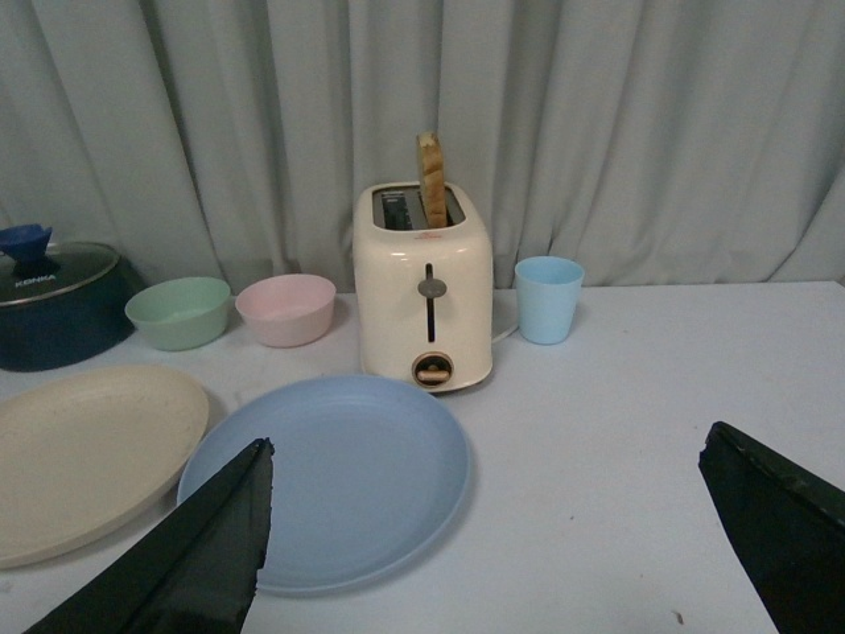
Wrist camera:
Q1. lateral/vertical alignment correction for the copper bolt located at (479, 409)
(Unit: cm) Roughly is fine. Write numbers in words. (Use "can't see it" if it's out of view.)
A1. can't see it

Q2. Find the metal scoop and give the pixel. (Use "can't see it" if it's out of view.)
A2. can't see it

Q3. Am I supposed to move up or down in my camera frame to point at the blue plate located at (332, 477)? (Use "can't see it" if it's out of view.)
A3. Down

